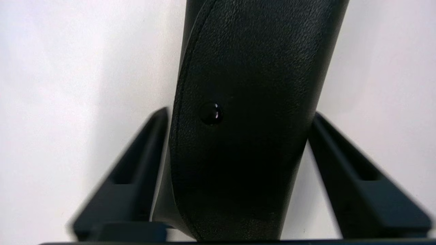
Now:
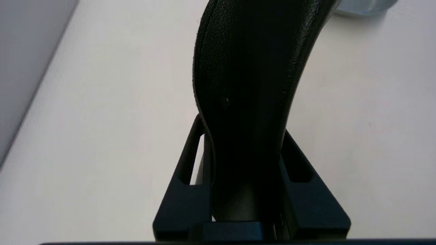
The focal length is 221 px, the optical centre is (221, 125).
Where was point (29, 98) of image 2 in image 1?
out of view
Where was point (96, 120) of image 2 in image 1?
out of view
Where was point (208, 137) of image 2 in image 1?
on the gripper
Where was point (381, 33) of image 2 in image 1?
out of view
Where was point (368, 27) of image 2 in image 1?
out of view
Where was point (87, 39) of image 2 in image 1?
out of view
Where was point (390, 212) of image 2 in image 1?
out of view
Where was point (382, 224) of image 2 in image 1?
out of view
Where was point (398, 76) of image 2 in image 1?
out of view
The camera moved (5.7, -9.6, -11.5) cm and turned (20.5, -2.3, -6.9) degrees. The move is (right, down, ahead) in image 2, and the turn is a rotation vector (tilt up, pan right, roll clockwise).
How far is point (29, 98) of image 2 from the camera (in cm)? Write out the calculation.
In image 1: out of view, so can't triangulate
Estimated depth ≈ 25.3 cm
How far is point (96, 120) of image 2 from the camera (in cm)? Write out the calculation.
In image 1: out of view, so can't triangulate
Estimated depth ≈ 25.7 cm
